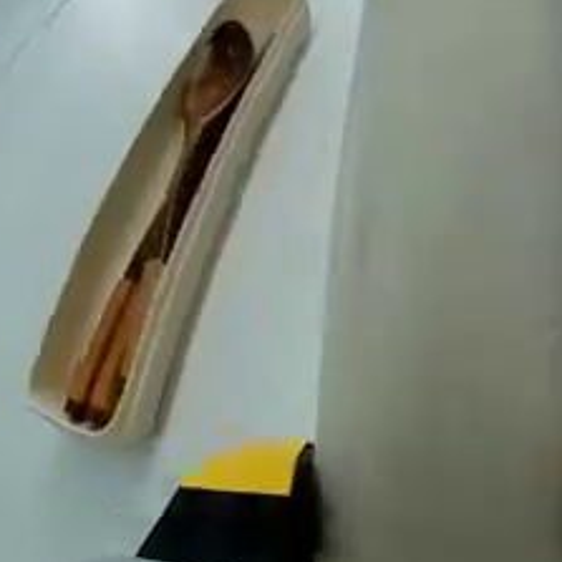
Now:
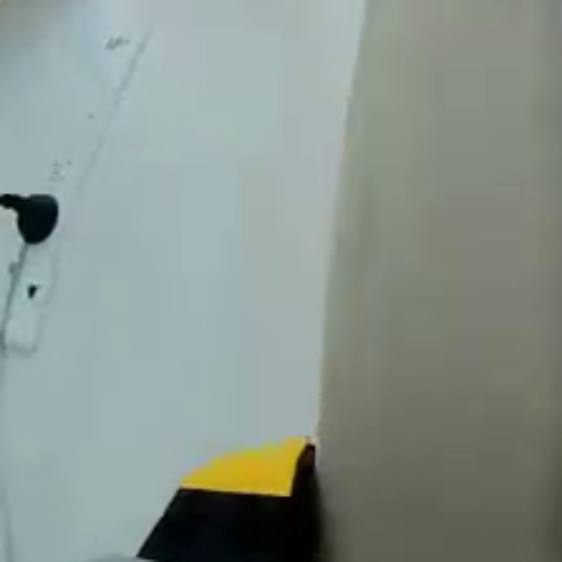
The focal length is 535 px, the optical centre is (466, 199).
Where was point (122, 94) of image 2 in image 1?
[55, 15]
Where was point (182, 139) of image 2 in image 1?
[81, 43]
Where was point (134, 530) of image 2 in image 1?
out of view
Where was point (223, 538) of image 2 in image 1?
on the gripper
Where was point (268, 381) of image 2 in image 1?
[55, 235]
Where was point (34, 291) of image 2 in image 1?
out of view
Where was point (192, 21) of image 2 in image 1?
out of view
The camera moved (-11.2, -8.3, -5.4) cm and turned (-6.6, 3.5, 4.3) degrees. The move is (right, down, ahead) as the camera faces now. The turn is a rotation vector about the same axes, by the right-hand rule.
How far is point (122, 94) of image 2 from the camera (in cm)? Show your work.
In image 1: (55, 15)
Lens distortion: too large to triangulate
Depth: about 34.4 cm
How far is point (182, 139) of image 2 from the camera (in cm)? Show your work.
In image 1: (81, 43)
Lens distortion: too large to triangulate
Depth: about 32.0 cm
